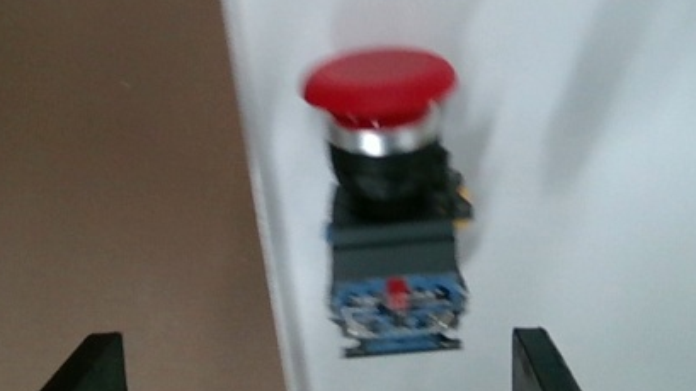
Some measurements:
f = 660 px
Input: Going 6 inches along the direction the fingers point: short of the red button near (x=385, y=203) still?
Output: No
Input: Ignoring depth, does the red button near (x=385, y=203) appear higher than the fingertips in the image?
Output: Yes.
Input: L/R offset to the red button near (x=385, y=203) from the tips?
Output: Roughly 2.0 centimetres to the right for the red button near (x=385, y=203).
